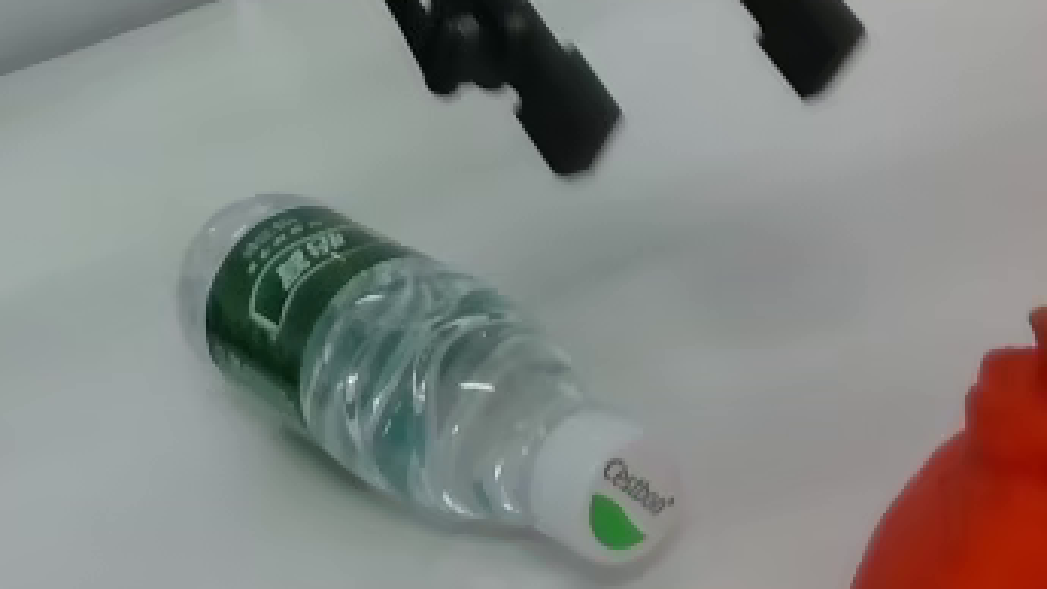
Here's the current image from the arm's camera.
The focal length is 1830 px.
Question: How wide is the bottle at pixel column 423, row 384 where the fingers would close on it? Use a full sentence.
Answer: The real width of the bottle at pixel column 423, row 384 is roughly 61 mm.

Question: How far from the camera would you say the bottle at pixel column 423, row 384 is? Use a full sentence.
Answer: Measured from the camera, the bottle at pixel column 423, row 384 is 445 mm away.

